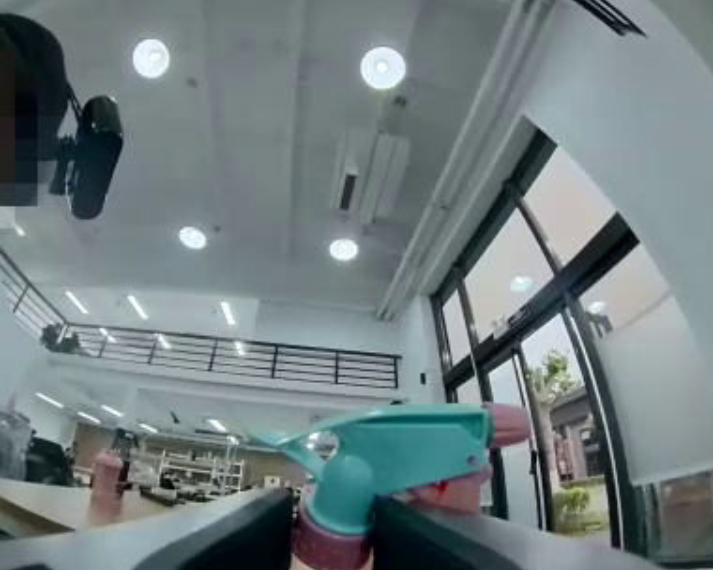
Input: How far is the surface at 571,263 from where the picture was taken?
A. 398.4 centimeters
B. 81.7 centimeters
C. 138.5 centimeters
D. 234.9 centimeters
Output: D
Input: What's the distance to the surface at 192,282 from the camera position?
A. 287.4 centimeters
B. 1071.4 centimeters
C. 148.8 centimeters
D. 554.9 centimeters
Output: D
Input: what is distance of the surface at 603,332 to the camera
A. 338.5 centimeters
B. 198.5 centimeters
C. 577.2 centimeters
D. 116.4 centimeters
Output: B
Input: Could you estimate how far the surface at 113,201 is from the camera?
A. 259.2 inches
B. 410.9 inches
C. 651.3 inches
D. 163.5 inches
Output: D
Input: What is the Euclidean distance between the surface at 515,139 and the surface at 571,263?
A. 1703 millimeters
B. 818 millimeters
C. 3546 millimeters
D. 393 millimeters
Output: A
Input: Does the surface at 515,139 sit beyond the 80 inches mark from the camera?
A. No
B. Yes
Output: B
